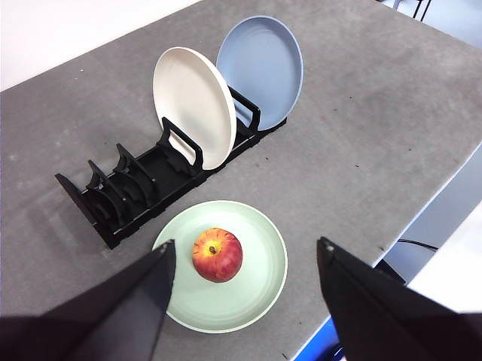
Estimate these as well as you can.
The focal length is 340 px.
The green plate at (203, 304) is, relative to the gripper in this image, on the left.
Measured along the camera's axes, the move that sends the apple at (216, 248) to where the green plate at (203, 304) is comes to 1.9 centimeters left, 8.3 centimeters down and 1.7 centimeters forward.
